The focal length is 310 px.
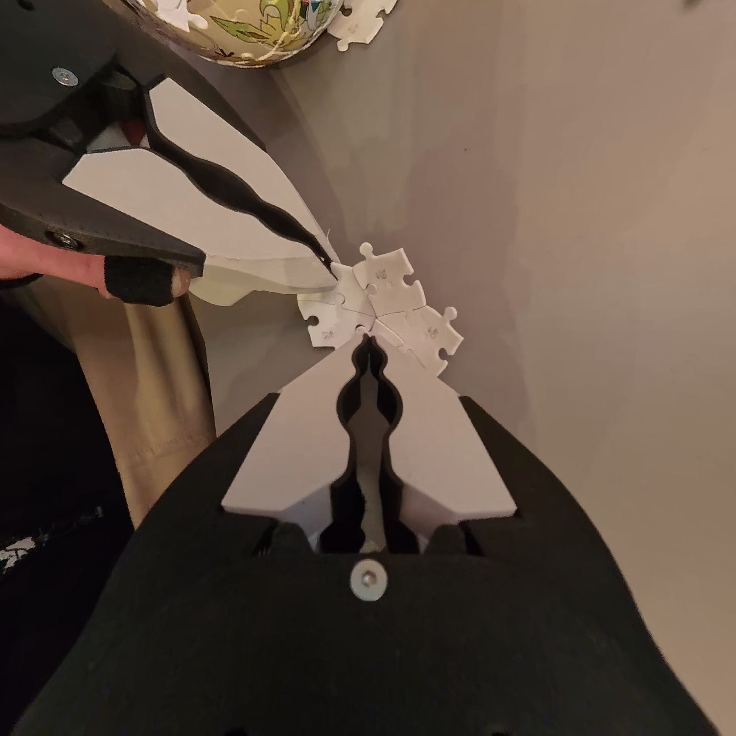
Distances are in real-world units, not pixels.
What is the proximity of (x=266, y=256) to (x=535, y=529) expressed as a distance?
119 mm

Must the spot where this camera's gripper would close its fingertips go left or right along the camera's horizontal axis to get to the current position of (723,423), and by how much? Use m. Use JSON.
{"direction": "right", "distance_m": 0.133}

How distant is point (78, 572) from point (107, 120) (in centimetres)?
23.0

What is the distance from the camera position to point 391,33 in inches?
6.12

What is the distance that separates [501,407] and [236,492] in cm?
11.6

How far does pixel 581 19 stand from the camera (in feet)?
0.425

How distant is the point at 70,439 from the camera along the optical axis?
191mm

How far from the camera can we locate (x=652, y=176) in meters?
0.122

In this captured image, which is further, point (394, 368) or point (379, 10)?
point (379, 10)

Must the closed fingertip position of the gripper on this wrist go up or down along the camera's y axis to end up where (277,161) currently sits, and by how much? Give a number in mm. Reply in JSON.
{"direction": "up", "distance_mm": 103}

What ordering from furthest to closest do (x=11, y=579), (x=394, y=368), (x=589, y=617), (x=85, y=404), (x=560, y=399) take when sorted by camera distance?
(x=85, y=404), (x=11, y=579), (x=560, y=399), (x=394, y=368), (x=589, y=617)

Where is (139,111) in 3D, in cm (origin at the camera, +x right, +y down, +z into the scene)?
(-8.5, -9.6, 11.6)

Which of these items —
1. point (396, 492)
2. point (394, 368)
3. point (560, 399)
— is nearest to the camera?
point (396, 492)

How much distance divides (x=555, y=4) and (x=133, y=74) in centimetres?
17.3

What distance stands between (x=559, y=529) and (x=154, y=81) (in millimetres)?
187

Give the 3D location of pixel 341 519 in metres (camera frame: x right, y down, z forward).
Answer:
(-0.014, 0.081, 0.164)

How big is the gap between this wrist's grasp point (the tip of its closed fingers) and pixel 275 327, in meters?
0.060

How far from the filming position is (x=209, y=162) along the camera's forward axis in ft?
0.382

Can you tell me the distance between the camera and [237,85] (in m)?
0.185

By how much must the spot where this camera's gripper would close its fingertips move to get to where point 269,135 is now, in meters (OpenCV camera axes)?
(-0.057, -0.120, 0.026)

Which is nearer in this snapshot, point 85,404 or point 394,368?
point 394,368

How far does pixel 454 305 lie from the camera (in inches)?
5.78

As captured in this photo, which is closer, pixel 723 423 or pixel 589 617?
pixel 589 617

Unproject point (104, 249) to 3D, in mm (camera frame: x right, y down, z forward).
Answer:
(-84, -37, 98)

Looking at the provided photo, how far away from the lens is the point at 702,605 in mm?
118

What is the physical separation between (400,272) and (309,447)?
94 mm

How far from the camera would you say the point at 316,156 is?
0.169 m
